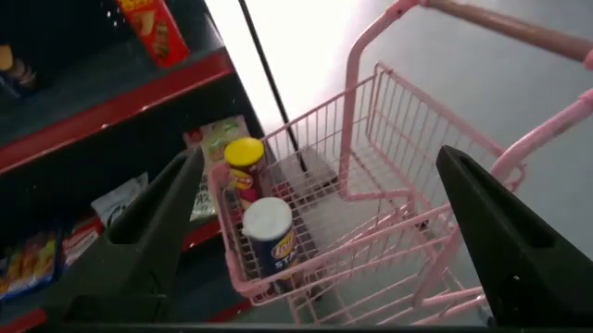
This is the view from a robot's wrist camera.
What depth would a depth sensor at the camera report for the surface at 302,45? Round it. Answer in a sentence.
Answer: It's about 86 inches away.
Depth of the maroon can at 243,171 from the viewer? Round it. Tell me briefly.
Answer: Somewhere near 20 inches.
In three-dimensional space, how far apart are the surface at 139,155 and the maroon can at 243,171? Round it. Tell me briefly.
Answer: Roughly 23 inches.
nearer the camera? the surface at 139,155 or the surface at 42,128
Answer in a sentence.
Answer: Pretty sure it's the surface at 42,128.
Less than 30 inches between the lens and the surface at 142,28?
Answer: Yes.
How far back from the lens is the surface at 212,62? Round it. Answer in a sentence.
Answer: It's 21 inches away.
